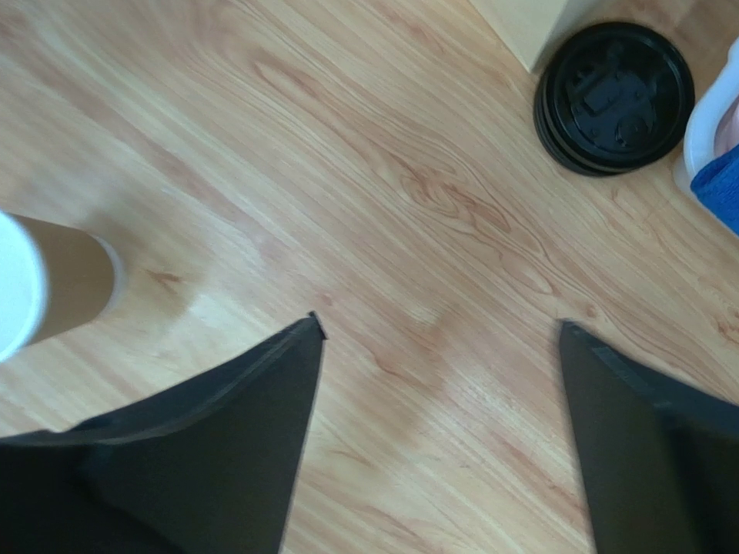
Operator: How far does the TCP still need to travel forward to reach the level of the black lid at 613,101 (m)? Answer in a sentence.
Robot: The fingertips would draw level with the black lid at 613,101 after a forward move of 0.198 m.
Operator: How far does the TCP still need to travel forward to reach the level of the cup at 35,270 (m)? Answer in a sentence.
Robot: The fingertips would draw level with the cup at 35,270 after a forward move of 0.075 m.
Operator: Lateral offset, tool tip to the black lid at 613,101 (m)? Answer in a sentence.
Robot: Laterally, the black lid at 613,101 lies away from the gripper tips by 0.110 m right.
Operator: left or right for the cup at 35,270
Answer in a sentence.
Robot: To reach the cup at 35,270, the hand has to go left.
